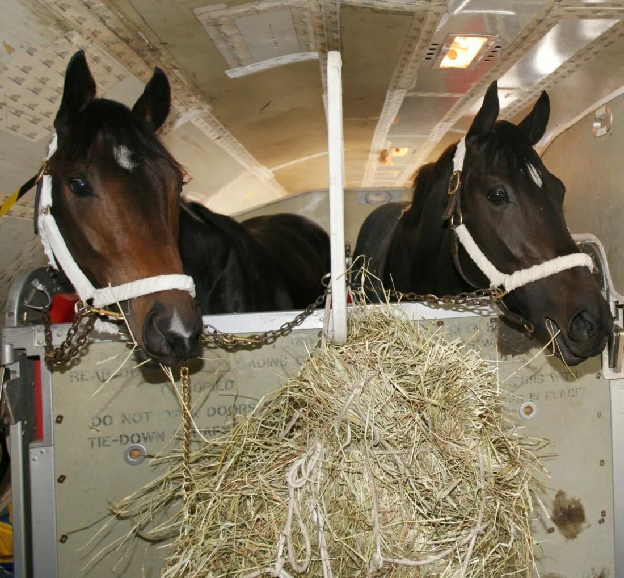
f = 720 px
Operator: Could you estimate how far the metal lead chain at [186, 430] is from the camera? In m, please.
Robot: Somewhere near 1.43 metres.
